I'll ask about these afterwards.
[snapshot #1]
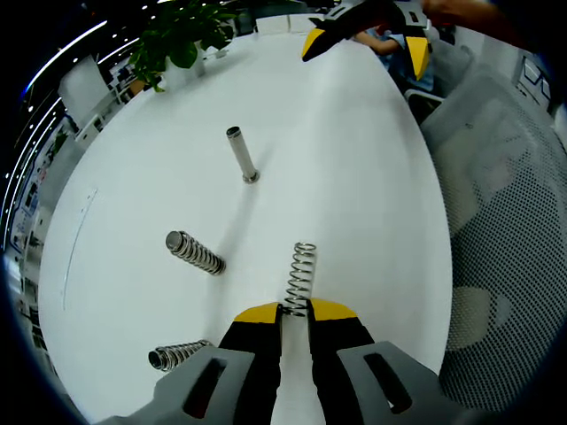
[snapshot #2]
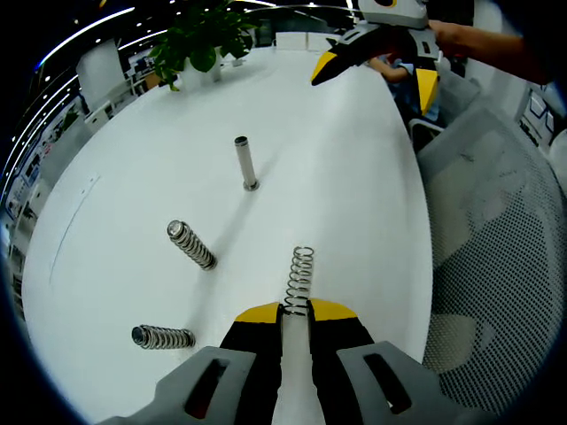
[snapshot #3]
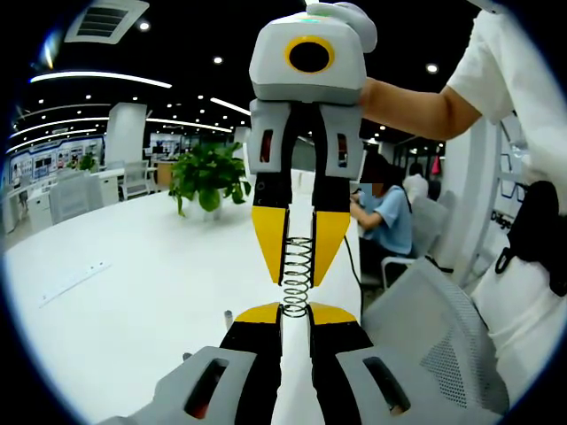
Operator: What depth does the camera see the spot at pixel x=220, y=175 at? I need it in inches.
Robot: about 23.0 inches
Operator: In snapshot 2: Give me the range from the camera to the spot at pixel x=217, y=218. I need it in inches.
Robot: about 6.9 inches
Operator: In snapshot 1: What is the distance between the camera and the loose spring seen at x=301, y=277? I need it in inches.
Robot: about 5.2 inches
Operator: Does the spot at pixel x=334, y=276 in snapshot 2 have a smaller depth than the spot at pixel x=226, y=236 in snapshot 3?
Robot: yes
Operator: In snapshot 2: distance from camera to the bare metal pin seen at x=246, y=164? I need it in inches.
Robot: about 6.6 inches
